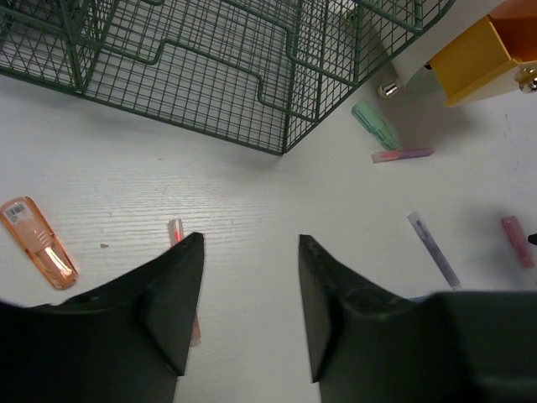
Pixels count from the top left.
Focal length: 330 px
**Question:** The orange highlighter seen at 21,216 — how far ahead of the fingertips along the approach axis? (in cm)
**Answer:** 8.2

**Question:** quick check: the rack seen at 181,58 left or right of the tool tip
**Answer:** left

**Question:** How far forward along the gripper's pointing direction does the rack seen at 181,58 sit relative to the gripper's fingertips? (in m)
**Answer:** 0.290

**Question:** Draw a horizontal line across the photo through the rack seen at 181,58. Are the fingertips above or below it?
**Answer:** below

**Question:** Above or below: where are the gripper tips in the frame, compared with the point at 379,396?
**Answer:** above

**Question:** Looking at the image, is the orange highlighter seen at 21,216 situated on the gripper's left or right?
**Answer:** left

